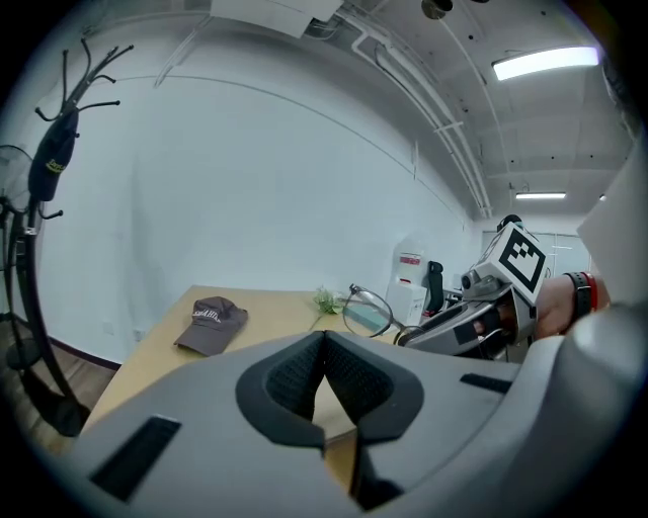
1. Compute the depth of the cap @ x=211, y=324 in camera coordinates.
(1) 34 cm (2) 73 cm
1
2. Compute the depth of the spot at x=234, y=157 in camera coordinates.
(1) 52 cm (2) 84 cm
2
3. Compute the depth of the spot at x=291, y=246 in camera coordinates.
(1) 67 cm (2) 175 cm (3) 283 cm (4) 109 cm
4
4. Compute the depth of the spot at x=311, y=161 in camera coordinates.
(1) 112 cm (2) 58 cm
1
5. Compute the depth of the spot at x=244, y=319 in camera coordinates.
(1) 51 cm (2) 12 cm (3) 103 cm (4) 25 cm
1
